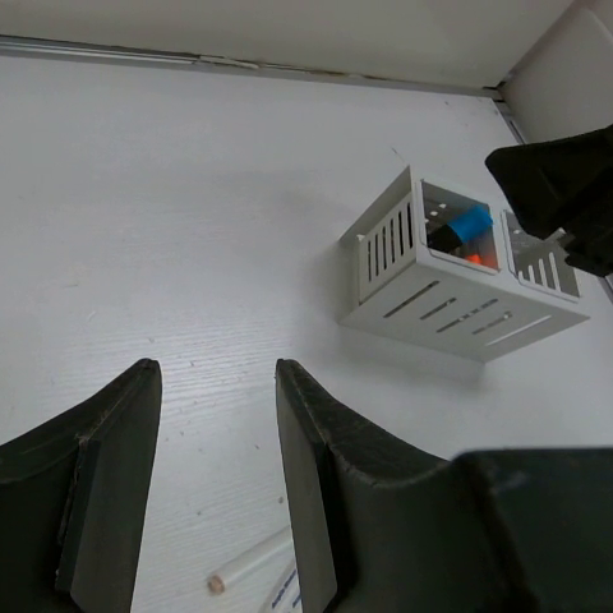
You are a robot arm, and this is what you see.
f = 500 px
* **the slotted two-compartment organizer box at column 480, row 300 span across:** 0.159 m
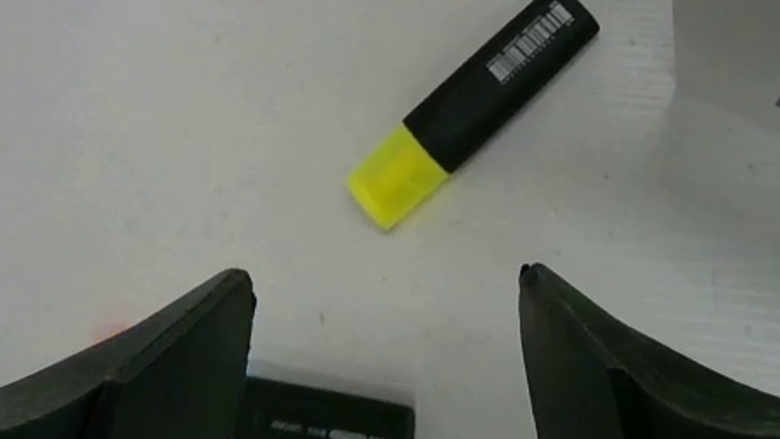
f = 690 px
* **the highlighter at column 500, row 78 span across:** 0.025 m
